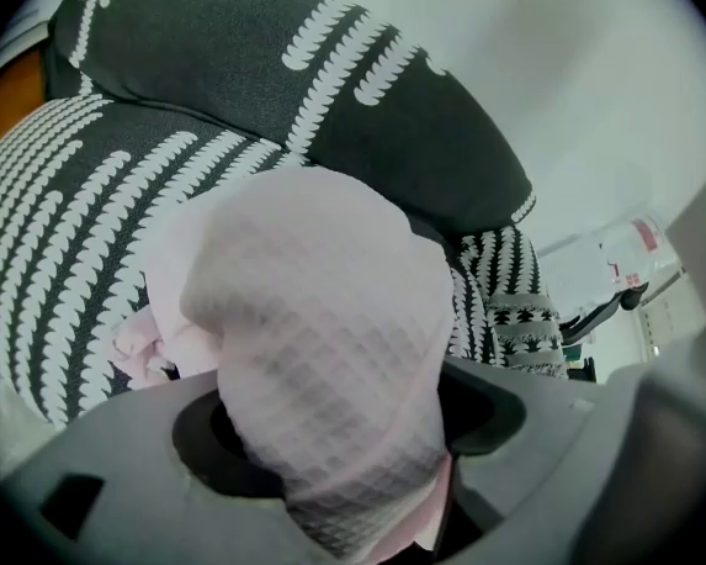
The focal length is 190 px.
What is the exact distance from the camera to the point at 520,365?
34.7 centimetres

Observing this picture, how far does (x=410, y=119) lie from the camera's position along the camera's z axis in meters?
0.267

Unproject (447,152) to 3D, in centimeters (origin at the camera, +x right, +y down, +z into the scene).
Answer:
(20.3, -27.7, 31.8)

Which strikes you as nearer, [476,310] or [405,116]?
[405,116]

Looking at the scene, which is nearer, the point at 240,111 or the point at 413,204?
the point at 240,111

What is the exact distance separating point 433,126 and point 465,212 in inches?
9.69

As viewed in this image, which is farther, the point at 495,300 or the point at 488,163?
the point at 495,300

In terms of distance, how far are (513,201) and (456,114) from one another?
1.021 ft

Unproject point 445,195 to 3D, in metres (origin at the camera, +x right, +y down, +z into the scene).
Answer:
(0.227, -0.212, 0.399)

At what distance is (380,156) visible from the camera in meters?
0.329

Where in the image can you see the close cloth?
(334, 363)

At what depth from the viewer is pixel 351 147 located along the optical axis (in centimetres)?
31.4

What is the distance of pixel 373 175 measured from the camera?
1.201ft

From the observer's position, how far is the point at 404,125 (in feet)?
0.910

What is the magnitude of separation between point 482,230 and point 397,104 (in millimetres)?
423

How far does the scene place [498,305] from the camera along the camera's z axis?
435mm

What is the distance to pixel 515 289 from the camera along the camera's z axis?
41.2cm

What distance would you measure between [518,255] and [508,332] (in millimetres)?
221
